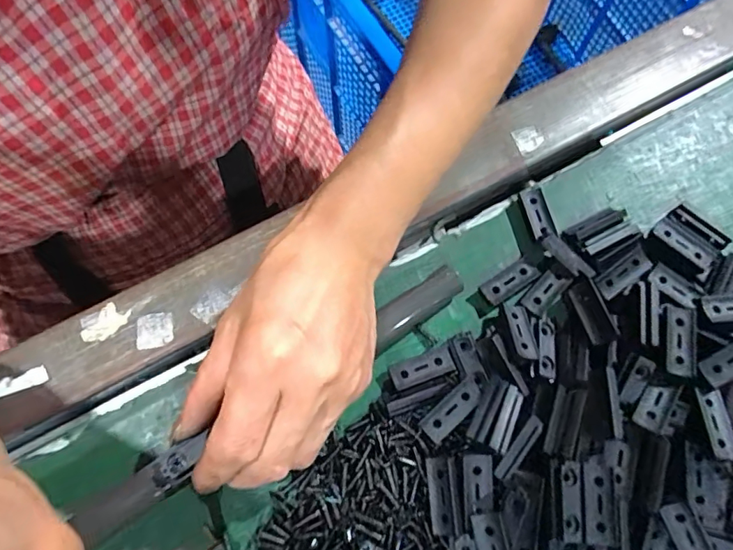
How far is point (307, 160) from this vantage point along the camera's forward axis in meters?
0.478

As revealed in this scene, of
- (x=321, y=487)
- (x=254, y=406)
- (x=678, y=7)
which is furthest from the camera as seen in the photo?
(x=678, y=7)

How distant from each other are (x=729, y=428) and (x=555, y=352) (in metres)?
0.087

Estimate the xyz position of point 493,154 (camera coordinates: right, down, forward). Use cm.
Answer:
(7.9, -7.5, 31.4)

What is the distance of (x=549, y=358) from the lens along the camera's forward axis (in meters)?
0.268

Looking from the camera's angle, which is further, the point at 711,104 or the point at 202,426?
the point at 711,104

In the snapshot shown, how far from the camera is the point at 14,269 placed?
386 mm

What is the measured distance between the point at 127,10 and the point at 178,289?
0.139 m

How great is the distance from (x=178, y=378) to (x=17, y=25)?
177 millimetres

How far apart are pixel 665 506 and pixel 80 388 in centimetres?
30.1

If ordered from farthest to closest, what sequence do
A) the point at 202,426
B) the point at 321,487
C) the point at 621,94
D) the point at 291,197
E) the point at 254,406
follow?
1. the point at 291,197
2. the point at 621,94
3. the point at 321,487
4. the point at 202,426
5. the point at 254,406

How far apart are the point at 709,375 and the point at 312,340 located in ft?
0.668

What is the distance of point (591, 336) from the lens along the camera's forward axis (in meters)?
0.268

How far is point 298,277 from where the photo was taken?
8.77 inches

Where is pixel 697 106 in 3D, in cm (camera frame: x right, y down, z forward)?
(22.0, -11.2, 33.4)

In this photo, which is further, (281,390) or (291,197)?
(291,197)

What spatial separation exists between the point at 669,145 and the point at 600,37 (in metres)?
0.982

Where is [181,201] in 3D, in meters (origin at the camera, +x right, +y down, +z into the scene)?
(-0.140, -0.056, 0.380)

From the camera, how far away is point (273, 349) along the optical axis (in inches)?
7.76

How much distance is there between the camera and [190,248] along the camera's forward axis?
40.9 cm

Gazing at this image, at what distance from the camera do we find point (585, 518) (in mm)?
234

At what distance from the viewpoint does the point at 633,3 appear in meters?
1.025

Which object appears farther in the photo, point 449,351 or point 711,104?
point 711,104
